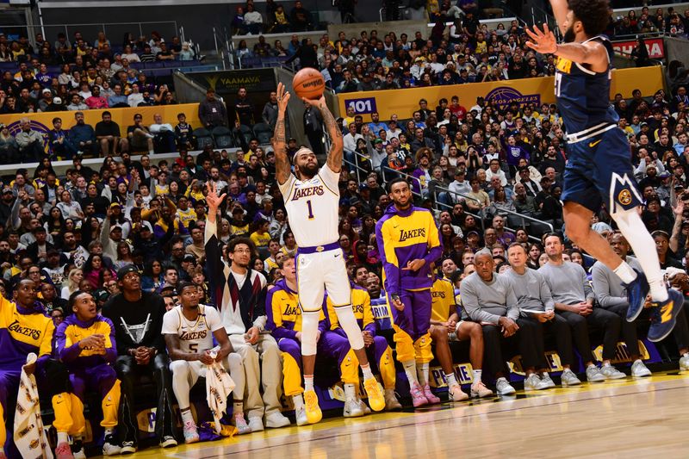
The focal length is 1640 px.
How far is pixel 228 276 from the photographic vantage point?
17.8m

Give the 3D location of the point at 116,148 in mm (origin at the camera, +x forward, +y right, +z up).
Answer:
(34687, -4818, 1712)

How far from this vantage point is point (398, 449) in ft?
34.2

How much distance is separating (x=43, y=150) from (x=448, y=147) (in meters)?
8.70

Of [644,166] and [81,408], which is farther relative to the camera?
[644,166]

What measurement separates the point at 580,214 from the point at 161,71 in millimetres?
33019

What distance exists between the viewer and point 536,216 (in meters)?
30.8

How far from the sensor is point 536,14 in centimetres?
5384

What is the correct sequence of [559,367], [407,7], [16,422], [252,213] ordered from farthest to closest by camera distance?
[407,7], [252,213], [559,367], [16,422]

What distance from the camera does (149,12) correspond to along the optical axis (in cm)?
5184

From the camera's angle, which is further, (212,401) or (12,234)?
(12,234)

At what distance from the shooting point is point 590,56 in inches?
404

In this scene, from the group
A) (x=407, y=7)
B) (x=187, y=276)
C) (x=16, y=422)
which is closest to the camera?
(x=16, y=422)

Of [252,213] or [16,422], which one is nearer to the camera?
[16,422]

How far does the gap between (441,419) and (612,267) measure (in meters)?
2.47

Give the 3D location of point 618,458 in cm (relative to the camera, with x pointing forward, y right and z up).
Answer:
(796, 133, -111)

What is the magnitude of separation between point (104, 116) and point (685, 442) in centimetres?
2796

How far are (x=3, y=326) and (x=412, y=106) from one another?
26391 millimetres

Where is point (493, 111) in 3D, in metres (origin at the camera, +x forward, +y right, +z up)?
(40.50, 3.69, 2.91)

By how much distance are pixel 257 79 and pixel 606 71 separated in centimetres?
3232

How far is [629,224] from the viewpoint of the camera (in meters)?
10.8

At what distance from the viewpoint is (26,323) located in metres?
16.1

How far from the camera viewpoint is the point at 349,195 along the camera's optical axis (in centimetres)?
3087
